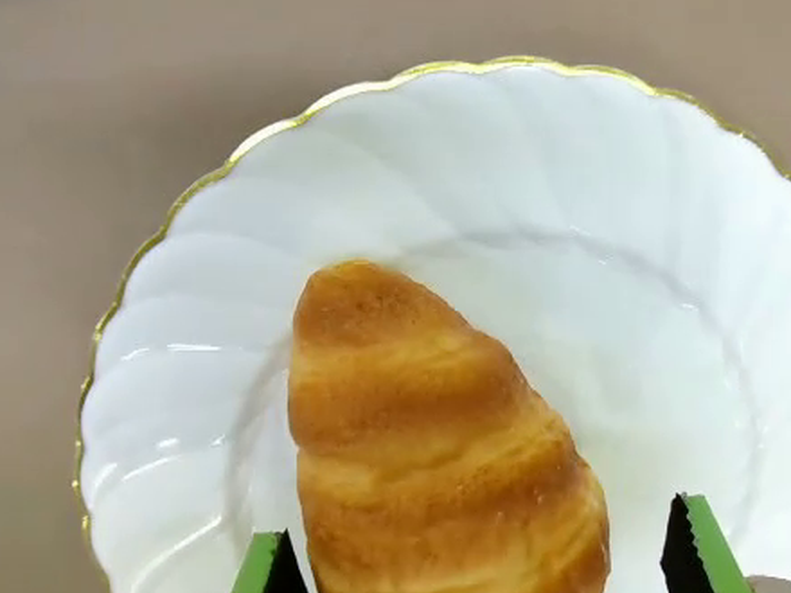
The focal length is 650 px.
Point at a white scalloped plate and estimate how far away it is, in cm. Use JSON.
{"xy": [664, 286], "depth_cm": 15.1}
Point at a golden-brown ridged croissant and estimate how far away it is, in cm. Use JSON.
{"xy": [452, 500], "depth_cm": 12.4}
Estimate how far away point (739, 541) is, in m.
0.177
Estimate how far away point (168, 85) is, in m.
0.138
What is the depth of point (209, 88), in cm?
13.9
